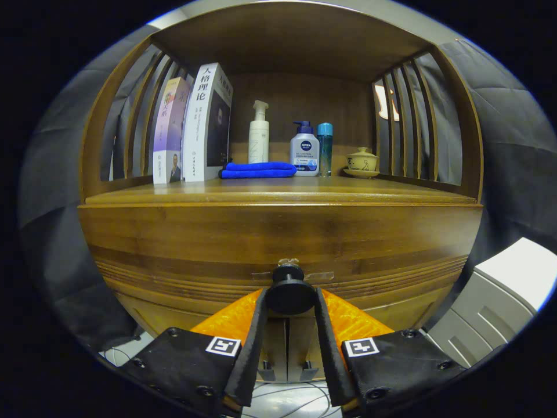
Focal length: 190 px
### Give me the range from the camera to point x=147, y=224. (Unit: centimeters) Answer in JSON.
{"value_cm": 15}

### How far is point x=147, y=224 from point x=330, y=249? (Unit: centimeters) Answer in JSON.
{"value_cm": 17}

### Identify whichever of point x=313, y=84 and point x=391, y=219 lies farther from the camera. Answer in JSON.
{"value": "point x=313, y=84"}

### Depth estimate for point x=330, y=249, please. (Unit: centimeters) Answer in JSON.
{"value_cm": 16}

### Depth-wise, point x=325, y=87 or point x=185, y=213: which comes first? Answer in JSON.
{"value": "point x=185, y=213"}

### Check: point x=216, y=279 nearer than 40 centimetres to camera? Answer in JSON.
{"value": true}

### how far between point x=391, y=219 and point x=313, y=84
(Unit: centimeters) Answer in JSON.
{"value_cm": 53}

